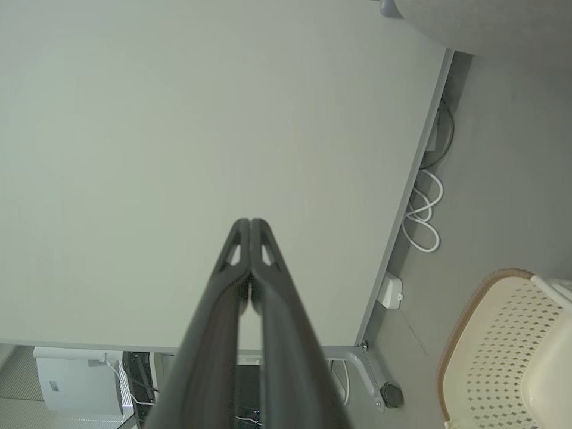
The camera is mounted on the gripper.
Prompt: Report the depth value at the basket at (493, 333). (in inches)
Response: Maybe 18.2in.

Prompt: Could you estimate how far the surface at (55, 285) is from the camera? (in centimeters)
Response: 72.3cm, roughly.

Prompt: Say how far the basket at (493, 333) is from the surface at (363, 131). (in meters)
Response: Around 0.444m, point to point.

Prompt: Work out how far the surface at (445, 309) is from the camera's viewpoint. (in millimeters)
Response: Looks like 709mm.

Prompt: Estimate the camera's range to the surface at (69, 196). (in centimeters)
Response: That's 62.6cm.

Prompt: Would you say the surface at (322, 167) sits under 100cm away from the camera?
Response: Yes.

